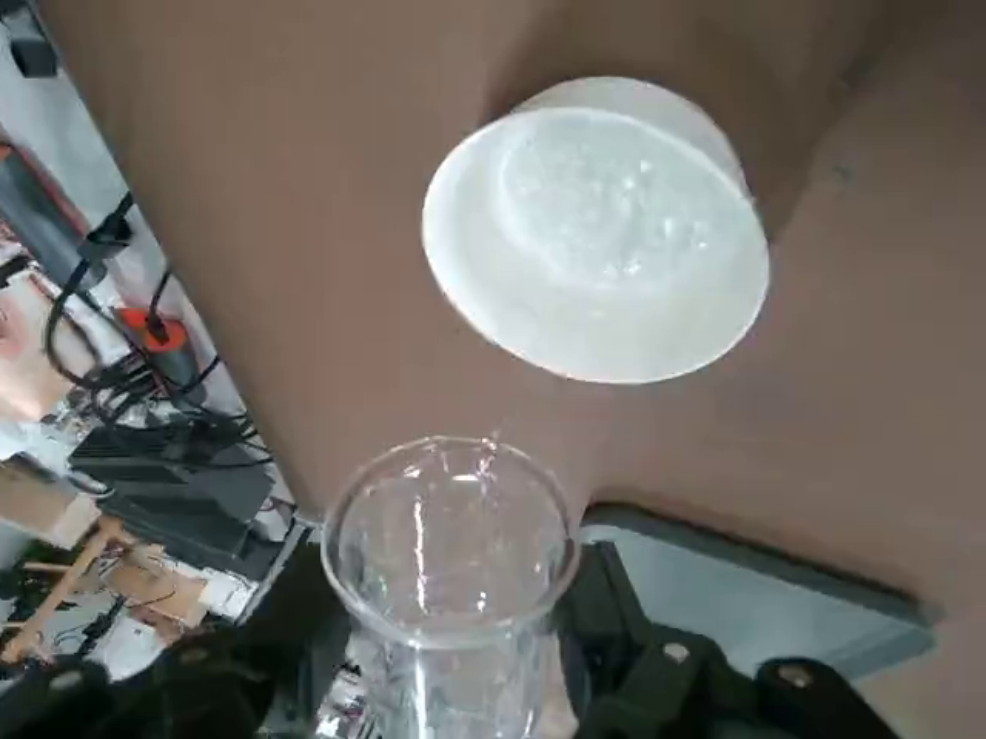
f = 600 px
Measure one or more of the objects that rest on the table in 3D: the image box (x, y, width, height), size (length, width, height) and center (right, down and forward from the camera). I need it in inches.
white plastic bowl: [422, 77, 347, 306], [4.5, 4.5, 1.9], [1.5, -2.0, 8.6] in

